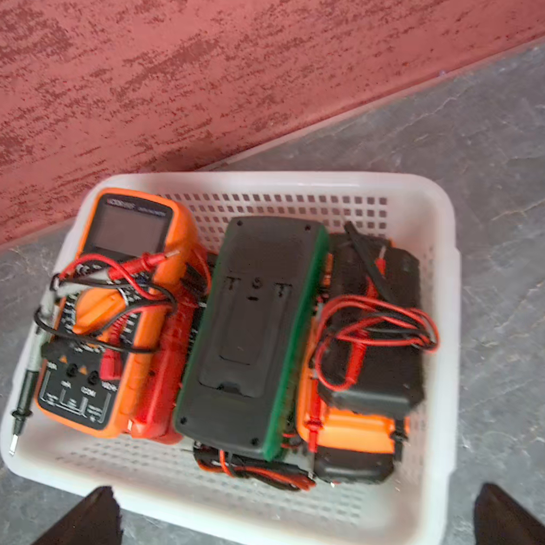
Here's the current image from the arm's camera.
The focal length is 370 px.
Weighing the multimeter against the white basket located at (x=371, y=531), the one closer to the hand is the white basket.
